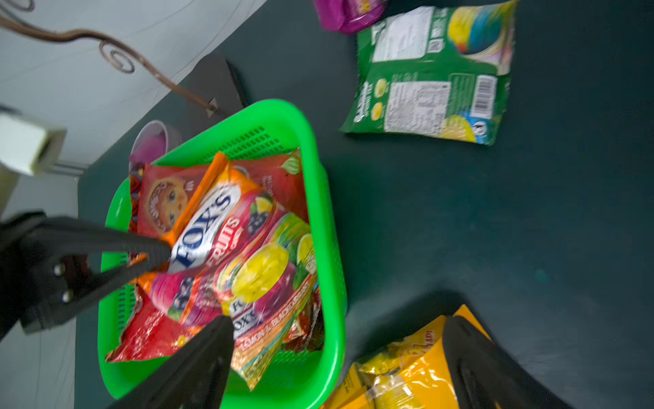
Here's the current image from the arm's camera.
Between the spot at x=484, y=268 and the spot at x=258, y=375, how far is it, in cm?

~22.2 cm

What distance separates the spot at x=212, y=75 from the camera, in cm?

Roughly 42.0 cm from the viewpoint.

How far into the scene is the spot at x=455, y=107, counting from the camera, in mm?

Looks like 228 mm.

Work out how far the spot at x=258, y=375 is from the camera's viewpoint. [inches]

About 7.7 in from the camera.

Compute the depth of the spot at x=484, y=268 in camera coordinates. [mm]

It's 216 mm away.

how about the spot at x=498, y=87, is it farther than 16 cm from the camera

yes

